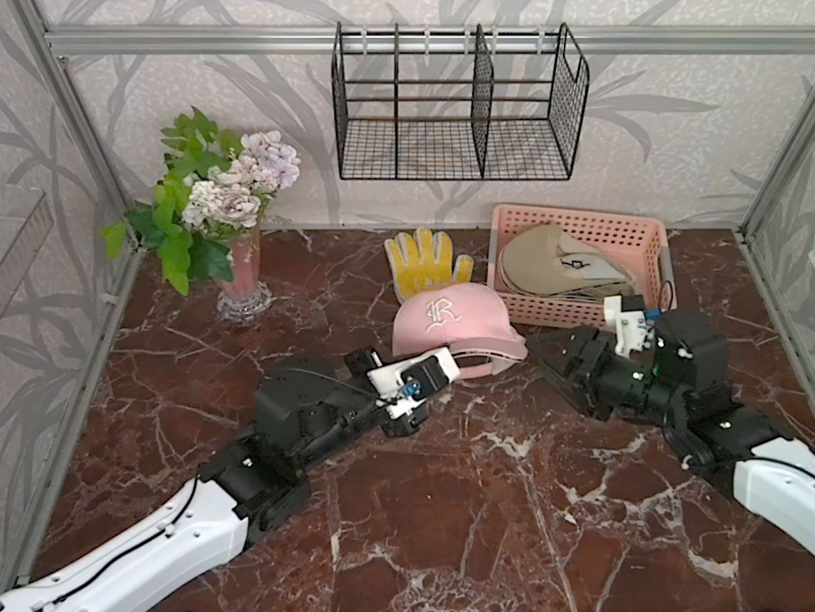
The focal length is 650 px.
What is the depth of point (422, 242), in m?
1.189
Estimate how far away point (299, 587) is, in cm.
83.0
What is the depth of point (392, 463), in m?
0.939
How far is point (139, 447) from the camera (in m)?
0.953
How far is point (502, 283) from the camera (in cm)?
104.9
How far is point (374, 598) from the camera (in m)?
0.823
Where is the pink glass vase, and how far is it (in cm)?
(245, 299), 108.6 cm
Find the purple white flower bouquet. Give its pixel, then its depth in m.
(217, 186), 0.852 m
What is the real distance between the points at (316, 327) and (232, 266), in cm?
24.7
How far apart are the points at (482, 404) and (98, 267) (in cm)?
72.9
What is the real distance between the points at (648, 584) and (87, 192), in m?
1.063
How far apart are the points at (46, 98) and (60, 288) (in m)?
0.296
